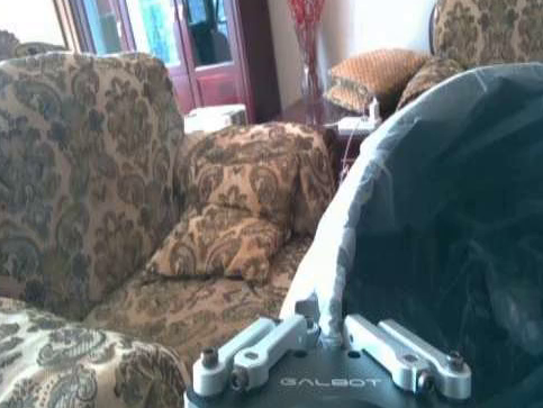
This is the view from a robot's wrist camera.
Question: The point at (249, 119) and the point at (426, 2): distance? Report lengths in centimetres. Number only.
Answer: 123.3

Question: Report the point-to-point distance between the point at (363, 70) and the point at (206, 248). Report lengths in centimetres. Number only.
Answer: 127.5

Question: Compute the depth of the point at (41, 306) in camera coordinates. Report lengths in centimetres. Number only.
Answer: 100.0

